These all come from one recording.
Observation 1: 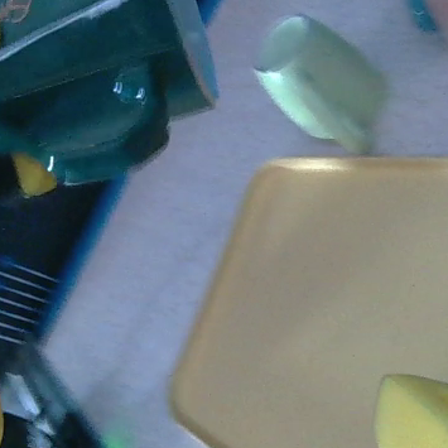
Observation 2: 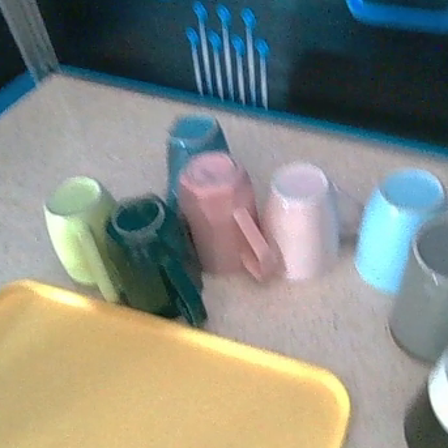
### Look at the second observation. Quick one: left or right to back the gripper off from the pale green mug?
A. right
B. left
A

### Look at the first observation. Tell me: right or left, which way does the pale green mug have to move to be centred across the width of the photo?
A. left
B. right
A

